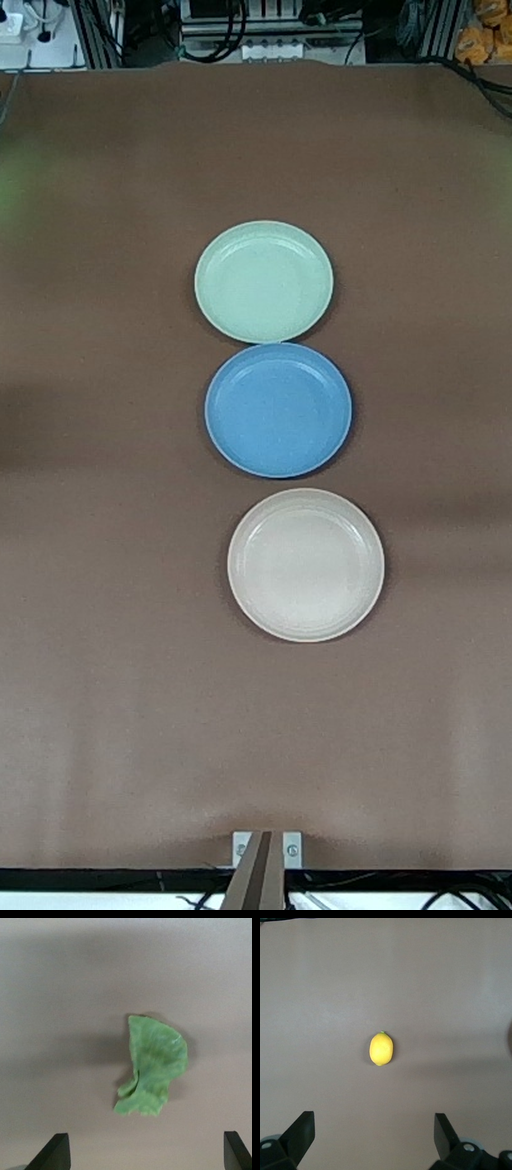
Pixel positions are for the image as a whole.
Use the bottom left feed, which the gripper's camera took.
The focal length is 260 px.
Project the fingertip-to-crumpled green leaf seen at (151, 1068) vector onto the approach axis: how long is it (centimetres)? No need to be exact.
13

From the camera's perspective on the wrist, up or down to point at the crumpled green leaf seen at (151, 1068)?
up

